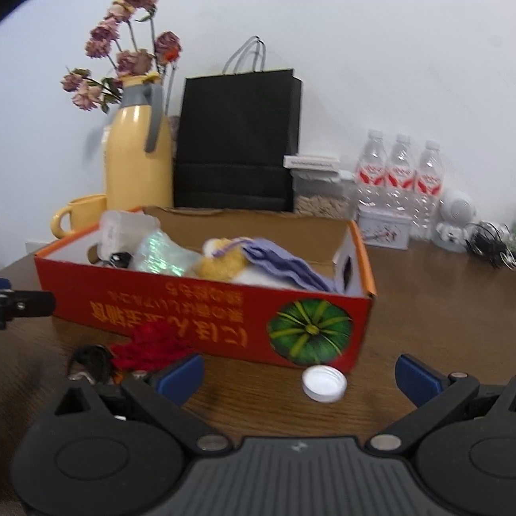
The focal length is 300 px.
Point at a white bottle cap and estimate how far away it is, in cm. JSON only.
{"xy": [324, 383], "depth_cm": 20.1}
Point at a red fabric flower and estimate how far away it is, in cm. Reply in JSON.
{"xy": [153, 345], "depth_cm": 18.3}
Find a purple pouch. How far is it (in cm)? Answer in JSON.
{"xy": [284, 266], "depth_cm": 23.1}
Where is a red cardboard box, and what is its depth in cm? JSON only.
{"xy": [205, 314], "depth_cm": 20.9}
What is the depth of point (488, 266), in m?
0.519
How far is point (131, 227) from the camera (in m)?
0.327
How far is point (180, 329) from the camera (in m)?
0.219
